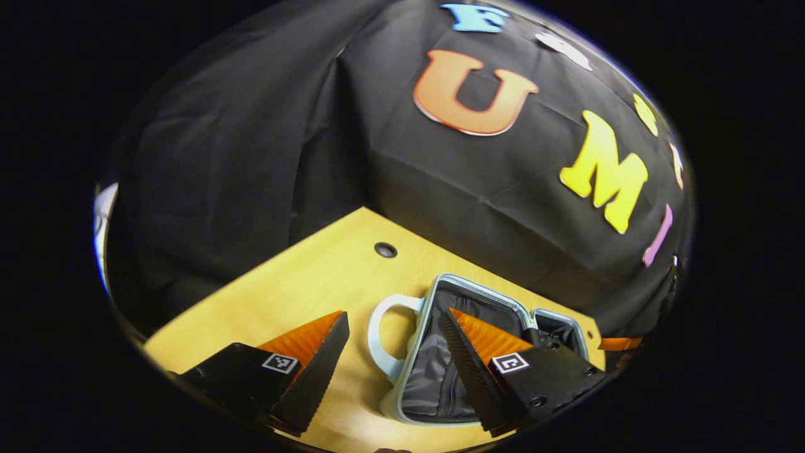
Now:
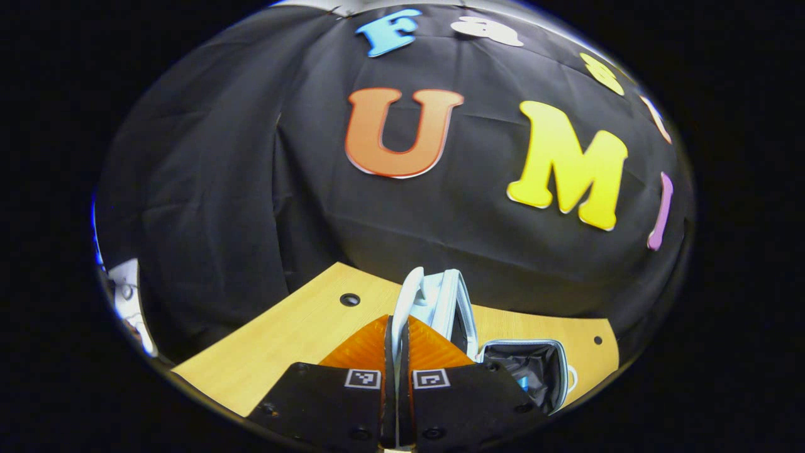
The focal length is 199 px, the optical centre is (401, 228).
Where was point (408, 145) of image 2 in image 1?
[482, 108]
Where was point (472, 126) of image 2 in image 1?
[542, 112]
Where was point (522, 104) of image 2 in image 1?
[584, 111]
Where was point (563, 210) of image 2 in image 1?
[595, 204]
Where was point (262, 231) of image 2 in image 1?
[281, 159]
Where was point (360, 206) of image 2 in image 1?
[414, 151]
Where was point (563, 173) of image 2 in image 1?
[602, 175]
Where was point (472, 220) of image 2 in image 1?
[525, 191]
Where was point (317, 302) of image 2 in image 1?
[348, 248]
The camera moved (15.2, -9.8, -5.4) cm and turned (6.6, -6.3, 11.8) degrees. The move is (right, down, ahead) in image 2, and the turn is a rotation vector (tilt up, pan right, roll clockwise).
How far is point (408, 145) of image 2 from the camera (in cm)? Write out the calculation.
Match in image 1: (482, 108)
Lens distortion: too large to triangulate
Depth by eye ~ 43.7 cm
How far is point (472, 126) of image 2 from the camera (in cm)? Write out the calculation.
Match in image 1: (542, 112)
Lens distortion: too large to triangulate
Depth by eye ~ 37.5 cm
